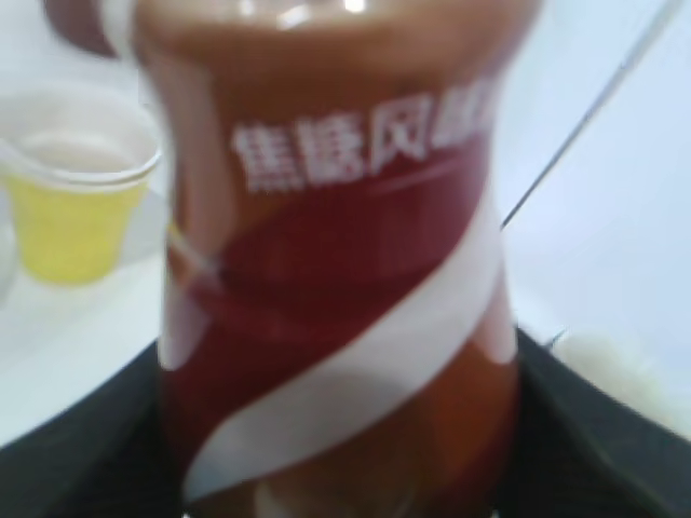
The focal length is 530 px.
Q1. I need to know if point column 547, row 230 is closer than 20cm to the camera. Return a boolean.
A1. False

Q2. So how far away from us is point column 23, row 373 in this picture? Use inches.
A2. Depth: 8.6in.

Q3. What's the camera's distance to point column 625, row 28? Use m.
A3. I'd say 0.361m.

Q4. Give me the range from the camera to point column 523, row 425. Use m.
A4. About 0.086m.

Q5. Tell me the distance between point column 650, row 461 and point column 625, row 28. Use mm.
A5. About 373mm, straight-line.

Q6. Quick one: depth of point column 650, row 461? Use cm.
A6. Close to 6.4cm.

